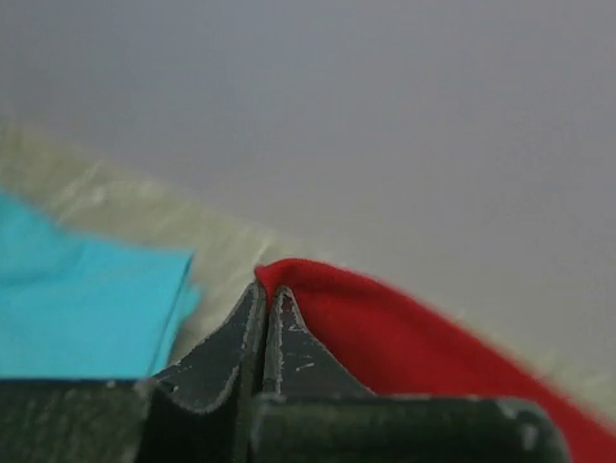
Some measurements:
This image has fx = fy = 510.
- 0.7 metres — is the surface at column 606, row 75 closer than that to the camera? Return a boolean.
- True
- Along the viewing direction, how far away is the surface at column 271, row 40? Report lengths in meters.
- 0.463 metres
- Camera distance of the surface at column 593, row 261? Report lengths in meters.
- 0.584 metres
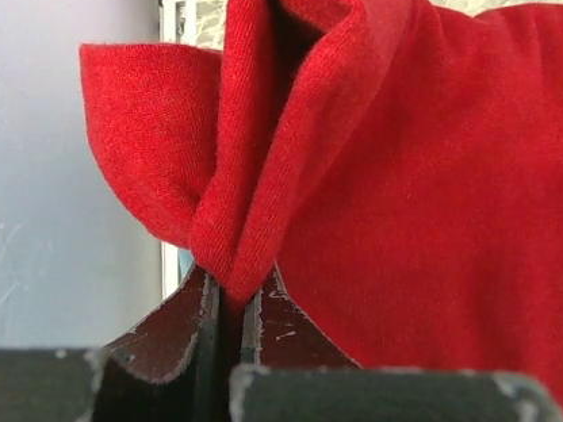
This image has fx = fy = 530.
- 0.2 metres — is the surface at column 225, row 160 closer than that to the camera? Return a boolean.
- True
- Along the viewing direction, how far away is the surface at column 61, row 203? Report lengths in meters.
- 0.311 metres
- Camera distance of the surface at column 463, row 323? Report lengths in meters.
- 0.192 metres
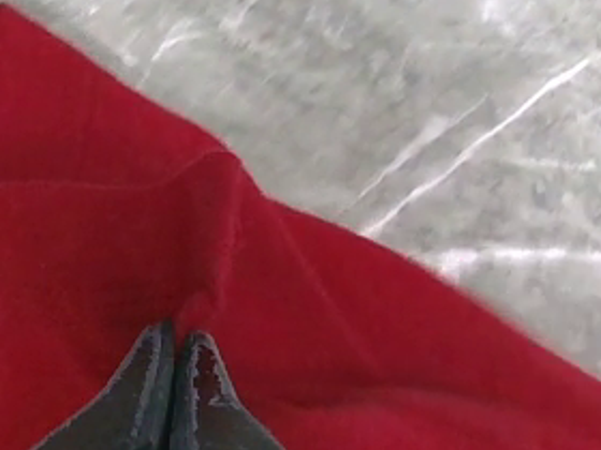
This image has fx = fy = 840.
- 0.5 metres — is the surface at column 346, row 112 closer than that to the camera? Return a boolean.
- True
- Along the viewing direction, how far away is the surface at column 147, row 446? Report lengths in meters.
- 0.090 metres
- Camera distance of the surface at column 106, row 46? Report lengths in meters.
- 0.216 metres
